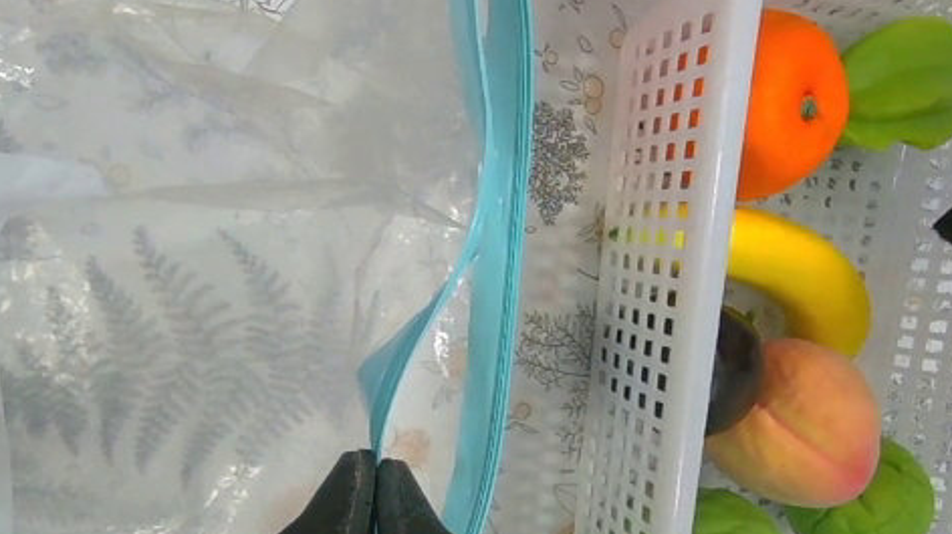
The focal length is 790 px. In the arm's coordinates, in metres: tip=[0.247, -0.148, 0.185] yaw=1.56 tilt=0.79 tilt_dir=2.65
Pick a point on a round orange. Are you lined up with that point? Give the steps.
Round orange: pixel (797, 107)
Going straight down, the gripper lands at: (191, 347)
Gap right in the picture ≈ 0.224 m
Gap up in the picture ≈ 0.092 m
Picture right, in the arm's axes = (cos(yaw), sin(yaw)) = (cos(1.56), sin(1.56)) = (0.011, 1.000)
Picture up, in the arm's axes = (-sin(yaw), cos(yaw)) = (-1.000, 0.011)
Move = gap right · picture right + gap up · picture up = 0.224 · (0.011, 1.000) + 0.092 · (-1.000, 0.011) = (-0.090, 0.225) m
New position = tip + move = (0.247, -0.148) + (-0.090, 0.225) = (0.157, 0.077) m
Distance to move = √((-0.090)² + 0.225²) = 0.242 m
Lined up (within 0.02 m)? 0.242 ≥ 0.02, so no
